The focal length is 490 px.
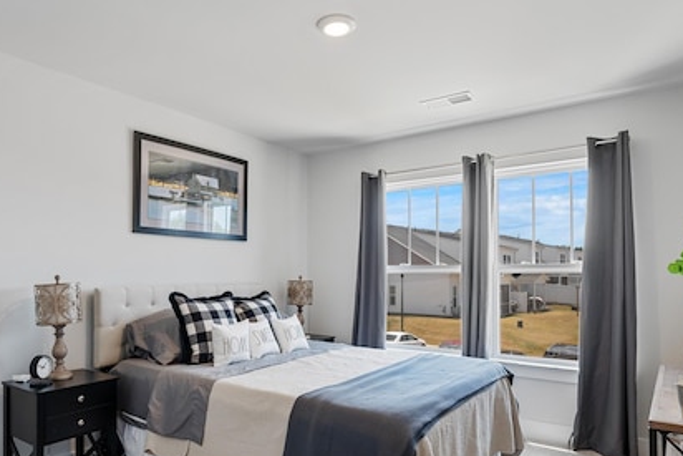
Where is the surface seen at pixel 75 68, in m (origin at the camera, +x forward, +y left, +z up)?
(3.11, 1.69, 1.00)

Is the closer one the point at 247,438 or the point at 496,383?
the point at 247,438

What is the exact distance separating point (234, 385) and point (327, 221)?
2818 mm

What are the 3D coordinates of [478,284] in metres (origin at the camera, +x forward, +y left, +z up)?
(4.15, -1.12, -0.48)

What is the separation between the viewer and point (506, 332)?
14.1 feet

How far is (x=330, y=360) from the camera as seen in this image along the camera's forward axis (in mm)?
3264

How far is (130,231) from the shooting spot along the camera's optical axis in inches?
139

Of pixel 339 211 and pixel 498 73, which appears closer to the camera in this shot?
pixel 498 73

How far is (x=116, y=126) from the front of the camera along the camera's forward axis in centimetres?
348

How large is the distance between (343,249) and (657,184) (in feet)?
8.61

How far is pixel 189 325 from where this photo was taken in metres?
3.17

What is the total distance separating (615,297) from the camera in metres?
3.58

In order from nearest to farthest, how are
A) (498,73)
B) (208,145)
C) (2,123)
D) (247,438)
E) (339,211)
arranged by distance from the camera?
(247,438)
(2,123)
(498,73)
(208,145)
(339,211)

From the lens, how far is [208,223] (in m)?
4.13

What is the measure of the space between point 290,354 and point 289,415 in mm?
1278

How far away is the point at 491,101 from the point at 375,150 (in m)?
1.34

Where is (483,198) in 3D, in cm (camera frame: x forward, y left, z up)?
(420, -115, 23)

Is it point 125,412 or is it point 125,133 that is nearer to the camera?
point 125,412

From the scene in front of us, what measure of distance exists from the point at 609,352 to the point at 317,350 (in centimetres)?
209

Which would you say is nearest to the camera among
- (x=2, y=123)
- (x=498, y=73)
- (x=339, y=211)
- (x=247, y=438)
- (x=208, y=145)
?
(x=247, y=438)

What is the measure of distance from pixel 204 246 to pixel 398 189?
6.45 feet

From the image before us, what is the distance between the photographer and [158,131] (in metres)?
3.77

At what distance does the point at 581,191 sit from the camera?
4.10m
